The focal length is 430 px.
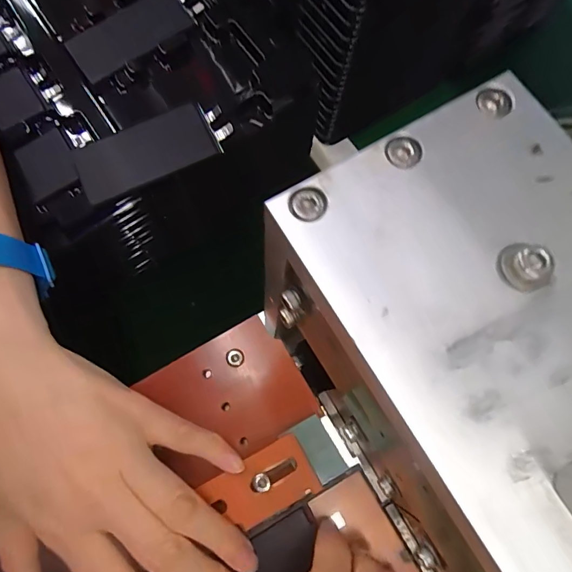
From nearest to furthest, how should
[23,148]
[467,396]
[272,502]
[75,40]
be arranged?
[467,396] < [272,502] < [23,148] < [75,40]

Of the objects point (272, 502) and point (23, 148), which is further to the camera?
point (23, 148)

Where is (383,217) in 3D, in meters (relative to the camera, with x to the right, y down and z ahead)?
(0.024, -0.017, 0.112)

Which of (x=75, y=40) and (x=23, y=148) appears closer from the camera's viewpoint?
(x=23, y=148)

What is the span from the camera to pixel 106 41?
1.028ft

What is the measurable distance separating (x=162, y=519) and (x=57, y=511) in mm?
44

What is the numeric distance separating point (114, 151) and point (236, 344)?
0.14 m

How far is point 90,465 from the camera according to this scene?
0.18 m

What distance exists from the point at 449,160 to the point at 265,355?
148mm

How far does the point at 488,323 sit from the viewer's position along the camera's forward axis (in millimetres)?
106

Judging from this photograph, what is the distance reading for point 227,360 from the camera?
0.763 ft

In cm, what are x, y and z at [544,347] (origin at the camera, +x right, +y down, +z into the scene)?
(5.9, 1.4, 10.5)

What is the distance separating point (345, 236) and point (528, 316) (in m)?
0.05

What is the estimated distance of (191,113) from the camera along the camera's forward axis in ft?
0.87

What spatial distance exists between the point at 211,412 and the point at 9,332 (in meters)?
0.11

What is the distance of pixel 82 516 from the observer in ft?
0.58

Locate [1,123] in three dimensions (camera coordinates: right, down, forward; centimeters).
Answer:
(-18.2, -10.4, 26.3)

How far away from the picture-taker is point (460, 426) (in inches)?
3.92

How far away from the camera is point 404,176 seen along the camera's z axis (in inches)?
4.55

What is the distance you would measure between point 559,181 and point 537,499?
3.01 inches

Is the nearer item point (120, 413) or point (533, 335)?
point (533, 335)

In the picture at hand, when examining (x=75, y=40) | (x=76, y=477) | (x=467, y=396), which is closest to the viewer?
(x=467, y=396)

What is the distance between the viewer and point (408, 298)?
10.6 cm
